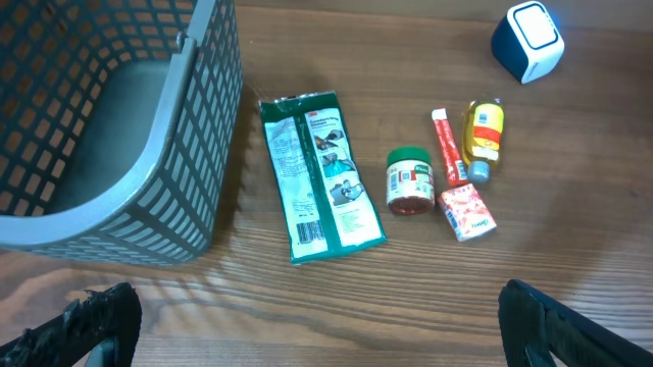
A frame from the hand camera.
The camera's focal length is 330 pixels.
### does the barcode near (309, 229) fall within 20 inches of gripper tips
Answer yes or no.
Yes.

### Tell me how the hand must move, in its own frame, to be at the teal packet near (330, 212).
Right 0.1 inches; down 7.1 inches; forward 13.7 inches.

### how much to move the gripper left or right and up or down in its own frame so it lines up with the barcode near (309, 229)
Left 1.0 inches; down 7.7 inches.

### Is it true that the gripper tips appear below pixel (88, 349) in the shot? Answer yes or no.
No.

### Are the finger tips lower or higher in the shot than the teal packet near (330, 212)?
Lower.

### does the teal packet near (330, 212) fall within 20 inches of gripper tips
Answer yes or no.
Yes.

